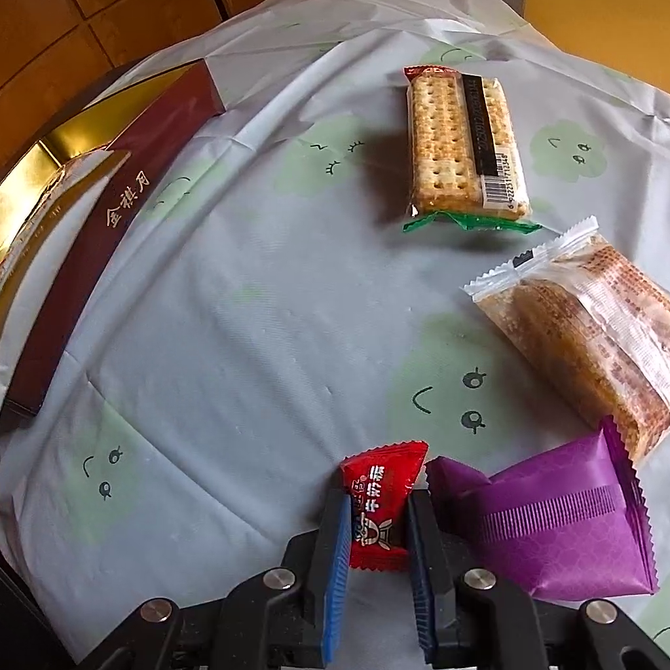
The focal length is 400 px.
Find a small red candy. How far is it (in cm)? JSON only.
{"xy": [380, 476], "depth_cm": 11.8}
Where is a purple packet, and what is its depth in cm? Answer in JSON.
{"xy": [558, 524], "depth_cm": 9.0}
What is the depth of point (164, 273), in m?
0.173
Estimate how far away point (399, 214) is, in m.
0.167
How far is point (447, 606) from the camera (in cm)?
7.2
